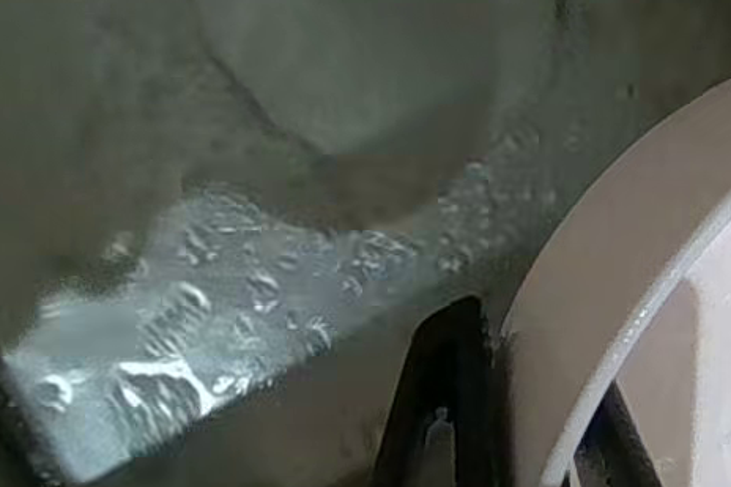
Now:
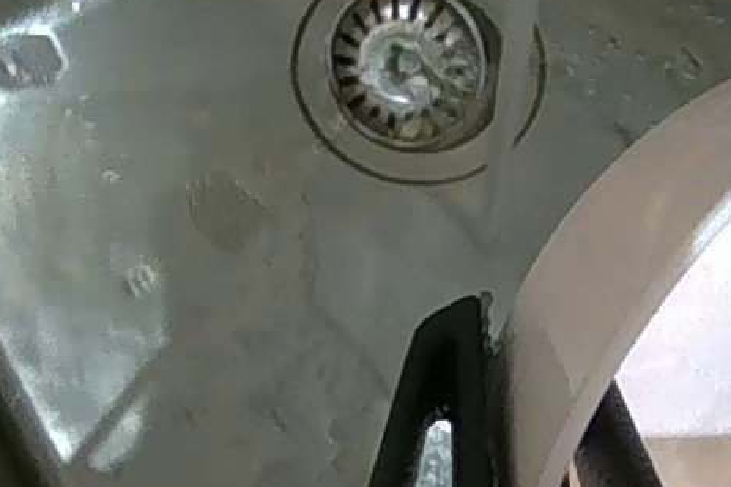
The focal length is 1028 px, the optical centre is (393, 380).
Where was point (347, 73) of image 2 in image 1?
out of view
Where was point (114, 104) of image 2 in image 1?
out of view
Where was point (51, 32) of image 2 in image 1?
out of view
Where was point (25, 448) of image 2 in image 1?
out of view
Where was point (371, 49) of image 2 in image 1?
out of view
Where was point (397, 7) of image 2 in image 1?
out of view
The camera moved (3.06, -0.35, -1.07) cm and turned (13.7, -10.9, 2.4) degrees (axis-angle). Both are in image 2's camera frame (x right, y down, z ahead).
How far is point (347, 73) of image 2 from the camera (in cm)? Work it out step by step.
Match in image 1: out of view, so can't triangulate
Depth by eye ≈ 48.0 cm
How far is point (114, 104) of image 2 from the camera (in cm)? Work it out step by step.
Match in image 1: out of view, so can't triangulate
Depth by eye ≈ 47.0 cm
